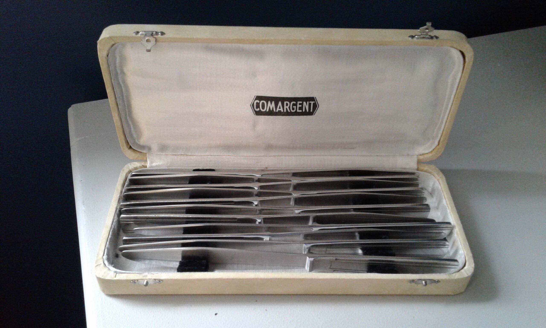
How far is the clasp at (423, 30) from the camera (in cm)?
31.3
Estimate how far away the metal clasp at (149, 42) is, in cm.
31.4
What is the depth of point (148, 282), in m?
0.306
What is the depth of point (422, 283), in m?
0.310
